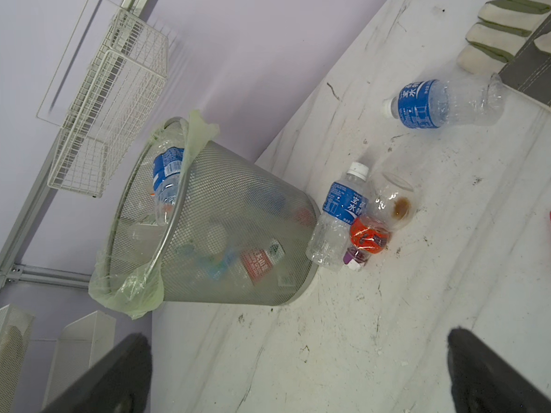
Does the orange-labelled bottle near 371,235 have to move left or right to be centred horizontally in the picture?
left

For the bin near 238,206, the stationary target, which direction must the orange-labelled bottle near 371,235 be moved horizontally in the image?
left

